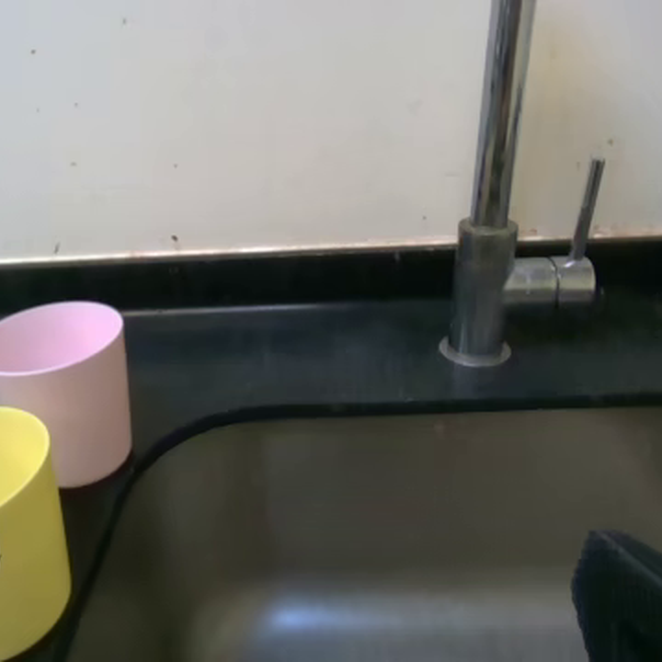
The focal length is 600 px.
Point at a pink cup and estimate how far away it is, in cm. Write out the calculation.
Location: (63, 346)
Opposite edges: (31, 309), (111, 469)
Size in the image = √((111 - 31)² + (469 - 309)²) = 179 px
Real size ≈ 9.8 cm
Distance from the camera = focal length × real size / size in the image = 600 × 9.8 / 179 = 32.8 cm
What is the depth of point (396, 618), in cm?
43.4
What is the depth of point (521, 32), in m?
0.323
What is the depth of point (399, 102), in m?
0.436
